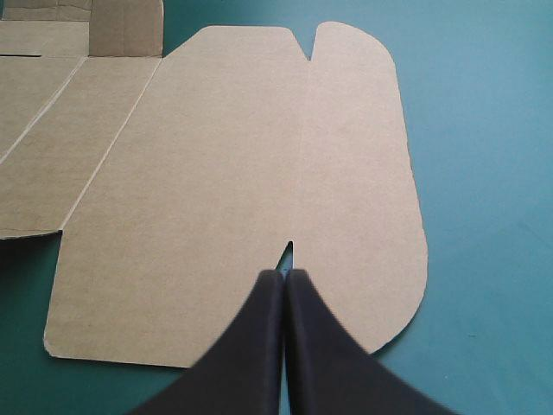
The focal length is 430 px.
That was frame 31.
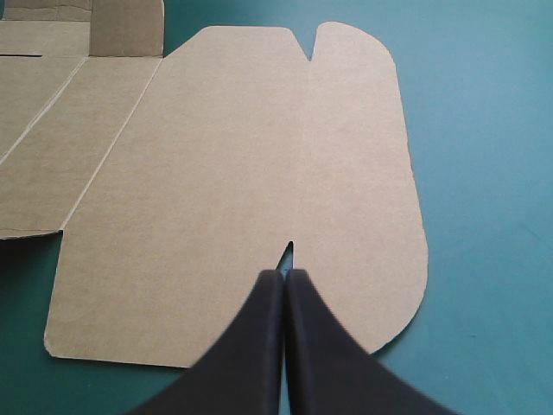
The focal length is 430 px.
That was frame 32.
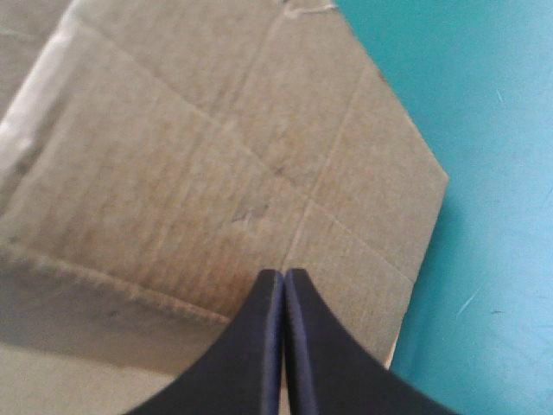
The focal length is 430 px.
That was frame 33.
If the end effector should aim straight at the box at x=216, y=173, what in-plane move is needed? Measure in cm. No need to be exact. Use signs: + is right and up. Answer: (-2, 4)
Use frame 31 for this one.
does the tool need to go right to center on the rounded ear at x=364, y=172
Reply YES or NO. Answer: YES
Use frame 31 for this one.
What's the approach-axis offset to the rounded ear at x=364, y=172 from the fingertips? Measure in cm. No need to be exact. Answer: 23
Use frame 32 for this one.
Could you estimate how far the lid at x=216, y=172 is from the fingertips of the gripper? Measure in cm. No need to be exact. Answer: 24
